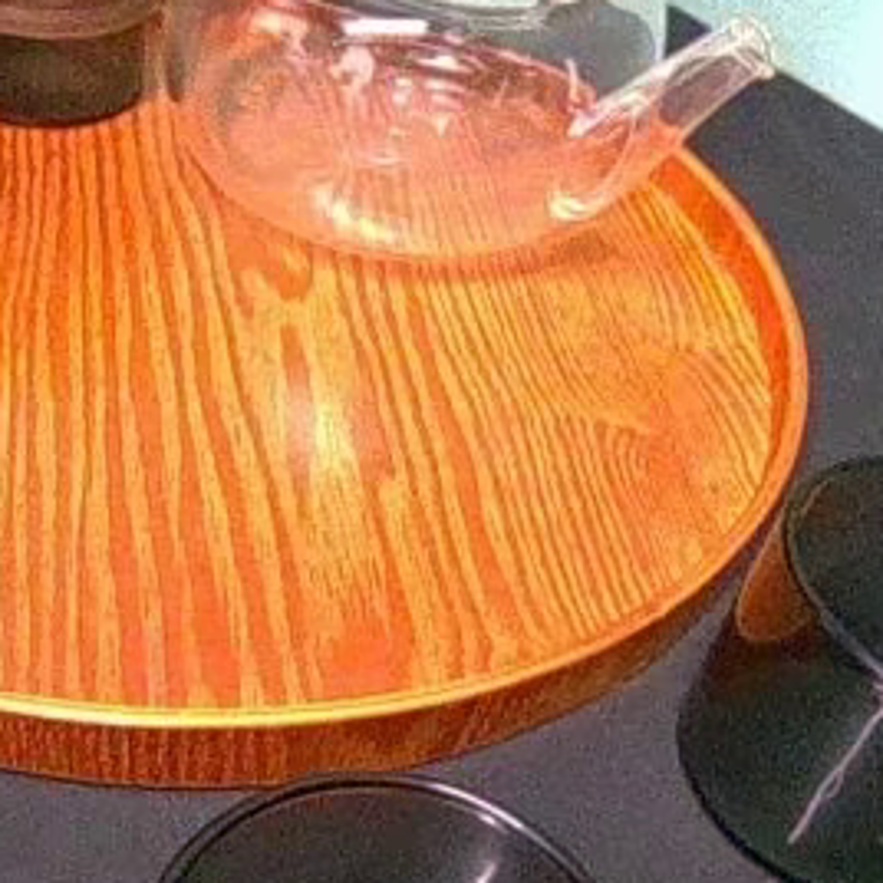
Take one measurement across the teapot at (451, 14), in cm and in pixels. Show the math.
Actual size ~ 13.6 cm
Edge pixels: (165, 20), (662, 10)
Size in pixels = sqrt((662 - 165)**2 + (20 - 10)**2) = 497 px
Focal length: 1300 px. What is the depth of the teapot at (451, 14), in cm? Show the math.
Distance from the camera = focal length * actual size / size in pixels = 1300 * 13.6 / 497 = 35.6 cm
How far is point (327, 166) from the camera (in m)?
0.345
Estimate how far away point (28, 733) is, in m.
0.231
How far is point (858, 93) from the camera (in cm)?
49.4
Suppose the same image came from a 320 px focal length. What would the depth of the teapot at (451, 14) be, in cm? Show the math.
Distance from the camera = focal length * actual size / size in pixels = 320 * 13.6 / 497 = 8.8 cm
